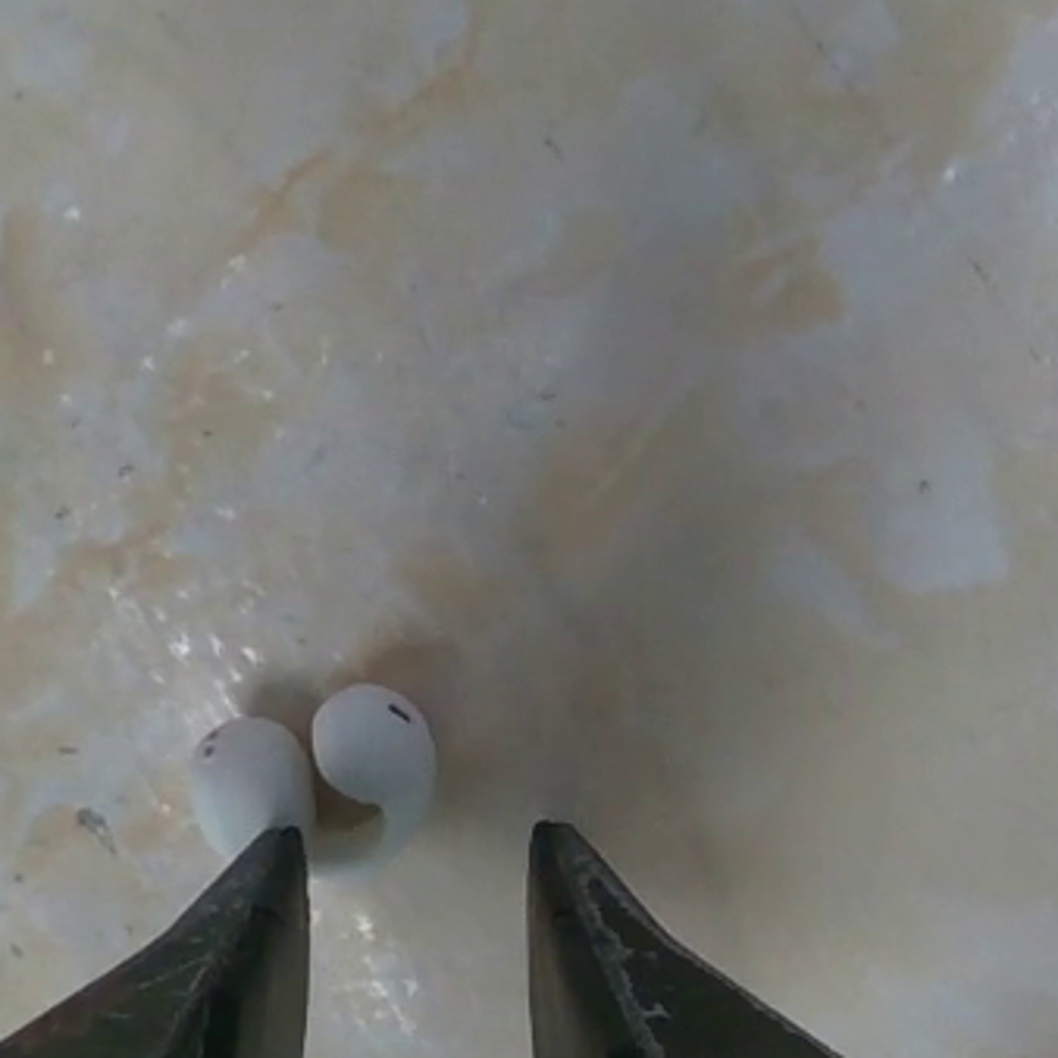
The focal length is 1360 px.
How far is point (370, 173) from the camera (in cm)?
13.3
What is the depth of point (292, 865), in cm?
12.7
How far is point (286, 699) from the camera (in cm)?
15.6
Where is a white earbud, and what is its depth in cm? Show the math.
Position in the image: (255, 787)
Endpoints: (191, 803), (305, 762)
Size in the image = sqrt((305 - 191)**2 + (803 - 762)**2) = 121 px
Actual size ~ 1.5 cm
Distance from the camera = focal length * actual size / size in the image = 1360 * 1.5 / 121 = 16.9 cm
